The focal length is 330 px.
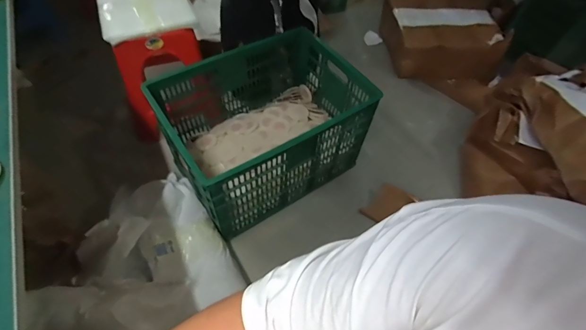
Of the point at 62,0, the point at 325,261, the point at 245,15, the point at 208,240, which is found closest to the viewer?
the point at 325,261

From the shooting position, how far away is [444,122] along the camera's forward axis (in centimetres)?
159.0

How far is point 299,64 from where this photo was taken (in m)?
1.349

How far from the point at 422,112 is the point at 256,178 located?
1010 millimetres

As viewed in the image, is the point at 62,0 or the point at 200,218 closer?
the point at 200,218

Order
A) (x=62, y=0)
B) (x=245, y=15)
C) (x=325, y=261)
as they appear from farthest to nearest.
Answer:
1. (x=62, y=0)
2. (x=245, y=15)
3. (x=325, y=261)

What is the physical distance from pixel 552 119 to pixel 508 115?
141 mm

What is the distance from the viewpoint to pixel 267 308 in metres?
0.330

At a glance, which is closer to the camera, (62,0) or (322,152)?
(322,152)

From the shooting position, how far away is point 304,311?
11.59 inches

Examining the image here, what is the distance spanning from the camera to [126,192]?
3.621 ft

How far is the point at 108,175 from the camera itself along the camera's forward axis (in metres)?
1.409

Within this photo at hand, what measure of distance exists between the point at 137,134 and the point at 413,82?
136.6cm

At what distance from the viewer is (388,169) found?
1.481 m

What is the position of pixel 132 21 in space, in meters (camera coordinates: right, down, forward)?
(-0.532, -0.476, 1.086)

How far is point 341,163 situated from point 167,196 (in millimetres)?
653

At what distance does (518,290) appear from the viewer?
0.592 feet

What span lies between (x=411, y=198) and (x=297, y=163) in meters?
0.439

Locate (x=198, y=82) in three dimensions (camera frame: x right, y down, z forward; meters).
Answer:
(-0.351, -0.303, 1.215)

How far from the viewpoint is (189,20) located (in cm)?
109.2

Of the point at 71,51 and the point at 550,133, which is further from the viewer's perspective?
the point at 71,51

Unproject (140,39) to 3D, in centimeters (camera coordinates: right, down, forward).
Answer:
(-50.5, -41.3, 108.6)

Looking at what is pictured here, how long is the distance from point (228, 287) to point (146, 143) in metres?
0.764
